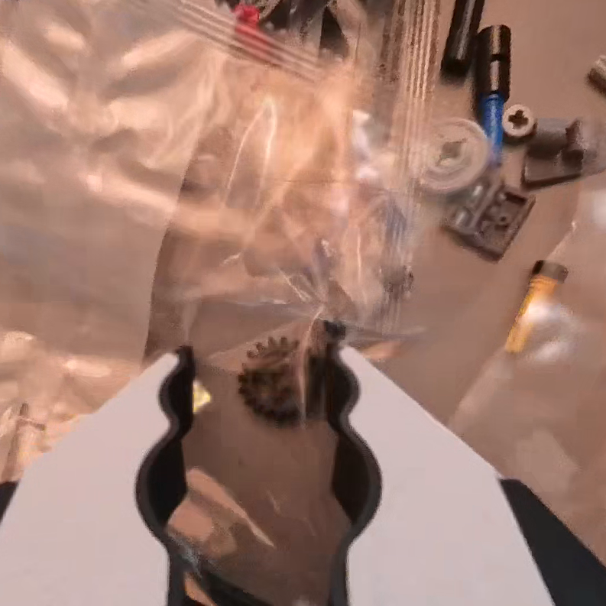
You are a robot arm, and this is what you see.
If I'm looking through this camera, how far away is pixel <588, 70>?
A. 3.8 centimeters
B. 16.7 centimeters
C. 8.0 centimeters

B

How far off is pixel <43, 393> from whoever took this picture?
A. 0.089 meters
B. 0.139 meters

B

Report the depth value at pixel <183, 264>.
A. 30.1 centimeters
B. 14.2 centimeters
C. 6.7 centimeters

B

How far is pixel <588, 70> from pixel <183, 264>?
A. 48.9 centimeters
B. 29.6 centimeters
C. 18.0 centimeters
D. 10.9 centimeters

D

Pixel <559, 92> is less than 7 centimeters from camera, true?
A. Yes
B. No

B

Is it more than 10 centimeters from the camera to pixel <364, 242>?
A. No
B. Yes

B

